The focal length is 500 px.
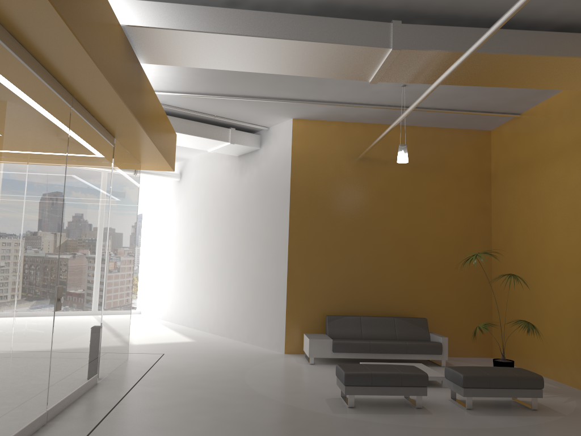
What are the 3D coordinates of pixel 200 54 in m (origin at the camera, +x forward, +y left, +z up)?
(5.90, 1.06, 1.91)

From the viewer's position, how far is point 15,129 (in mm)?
4011

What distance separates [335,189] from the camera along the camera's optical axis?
9.77 meters

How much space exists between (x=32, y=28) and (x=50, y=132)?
1195 mm

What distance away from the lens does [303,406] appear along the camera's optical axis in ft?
19.1

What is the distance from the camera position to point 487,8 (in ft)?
18.2

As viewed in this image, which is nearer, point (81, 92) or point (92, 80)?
point (92, 80)

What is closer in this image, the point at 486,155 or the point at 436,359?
the point at 436,359

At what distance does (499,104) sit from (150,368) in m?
7.18

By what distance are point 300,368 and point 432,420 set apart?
3.00 m

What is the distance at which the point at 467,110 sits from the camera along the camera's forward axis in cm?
899

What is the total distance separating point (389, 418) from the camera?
215 inches

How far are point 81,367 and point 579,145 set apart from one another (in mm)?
7455

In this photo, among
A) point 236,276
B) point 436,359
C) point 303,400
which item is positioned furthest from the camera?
point 236,276

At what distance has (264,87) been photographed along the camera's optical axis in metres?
8.18

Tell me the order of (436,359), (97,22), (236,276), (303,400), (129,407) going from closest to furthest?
(97,22) → (129,407) → (303,400) → (436,359) → (236,276)

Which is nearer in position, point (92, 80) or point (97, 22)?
point (97, 22)

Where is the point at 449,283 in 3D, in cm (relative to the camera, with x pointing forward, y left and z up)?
(979, -309, -128)

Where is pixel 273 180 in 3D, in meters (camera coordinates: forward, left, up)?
(10.22, 0.35, 0.75)

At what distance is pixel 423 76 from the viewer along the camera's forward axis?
6.31 metres

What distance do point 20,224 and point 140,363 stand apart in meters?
4.45

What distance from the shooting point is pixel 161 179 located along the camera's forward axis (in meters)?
15.5

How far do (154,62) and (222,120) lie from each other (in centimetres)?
396
